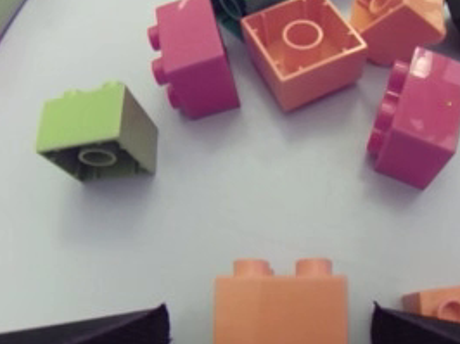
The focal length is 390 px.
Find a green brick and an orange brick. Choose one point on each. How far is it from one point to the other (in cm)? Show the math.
Green brick: pixel (99, 132), depth ≈ 10.6 cm
Orange brick: pixel (279, 312), depth ≈ 8.9 cm
Gap across the image ≈ 7.0 cm
Depth gap = 10.6 − 8.9 = 1.7 cm
Straight-line distance = √(gap across the image² + depth gap²) = √(7.0² + 1.7²) = 7.2 cm
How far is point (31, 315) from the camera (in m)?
0.126
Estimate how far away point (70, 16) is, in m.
0.164
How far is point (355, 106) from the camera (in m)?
0.135
